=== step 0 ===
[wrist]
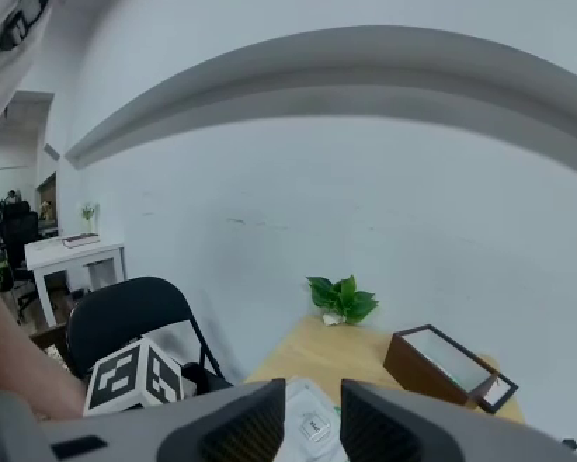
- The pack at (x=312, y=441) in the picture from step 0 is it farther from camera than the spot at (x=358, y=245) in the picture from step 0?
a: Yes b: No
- b
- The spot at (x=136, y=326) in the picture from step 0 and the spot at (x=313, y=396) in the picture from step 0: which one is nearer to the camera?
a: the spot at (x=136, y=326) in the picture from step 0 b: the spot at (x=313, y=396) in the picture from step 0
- b
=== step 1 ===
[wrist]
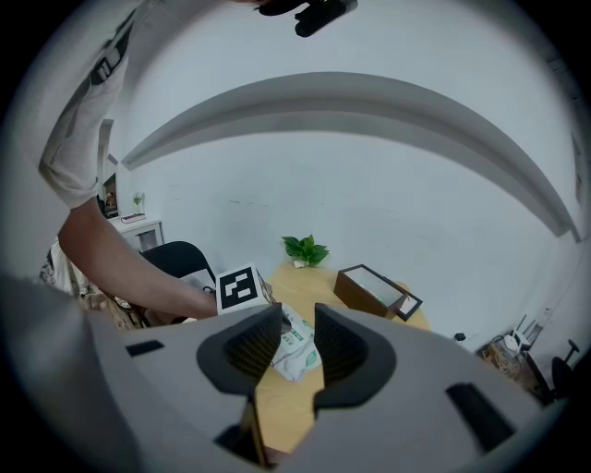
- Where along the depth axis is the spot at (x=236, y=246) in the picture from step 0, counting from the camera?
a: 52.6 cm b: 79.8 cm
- b
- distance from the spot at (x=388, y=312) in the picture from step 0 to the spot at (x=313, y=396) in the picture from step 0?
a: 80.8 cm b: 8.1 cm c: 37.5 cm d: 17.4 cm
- c
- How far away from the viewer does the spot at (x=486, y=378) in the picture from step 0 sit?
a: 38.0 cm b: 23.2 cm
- b
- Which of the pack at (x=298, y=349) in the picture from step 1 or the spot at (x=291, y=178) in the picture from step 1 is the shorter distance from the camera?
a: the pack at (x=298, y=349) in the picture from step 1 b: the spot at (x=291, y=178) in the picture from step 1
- a
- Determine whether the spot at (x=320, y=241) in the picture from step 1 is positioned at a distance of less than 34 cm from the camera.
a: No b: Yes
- a
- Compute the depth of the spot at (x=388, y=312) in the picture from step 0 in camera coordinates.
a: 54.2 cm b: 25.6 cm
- a
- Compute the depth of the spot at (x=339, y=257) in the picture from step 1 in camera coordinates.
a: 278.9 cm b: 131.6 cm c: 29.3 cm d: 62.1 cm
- d
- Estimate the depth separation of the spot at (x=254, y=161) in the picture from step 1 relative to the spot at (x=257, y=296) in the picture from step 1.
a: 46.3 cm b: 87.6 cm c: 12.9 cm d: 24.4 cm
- a
